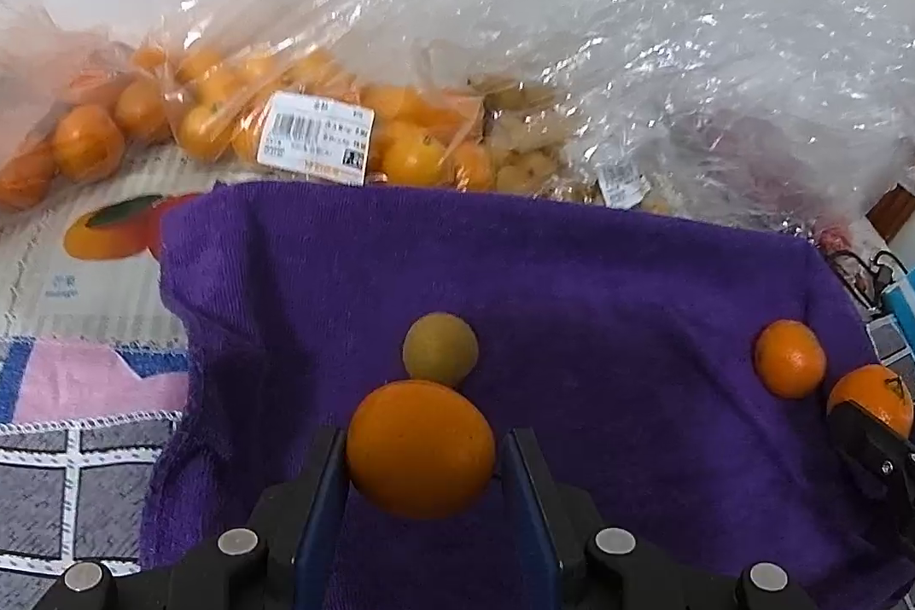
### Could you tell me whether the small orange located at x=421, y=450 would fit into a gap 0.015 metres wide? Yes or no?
no

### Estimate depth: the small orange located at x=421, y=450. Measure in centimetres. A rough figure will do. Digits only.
10

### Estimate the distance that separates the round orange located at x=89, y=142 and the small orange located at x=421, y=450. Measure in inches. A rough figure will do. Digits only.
9

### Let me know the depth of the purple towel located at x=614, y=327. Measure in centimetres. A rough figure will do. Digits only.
23

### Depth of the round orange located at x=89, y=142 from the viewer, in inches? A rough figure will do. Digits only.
8

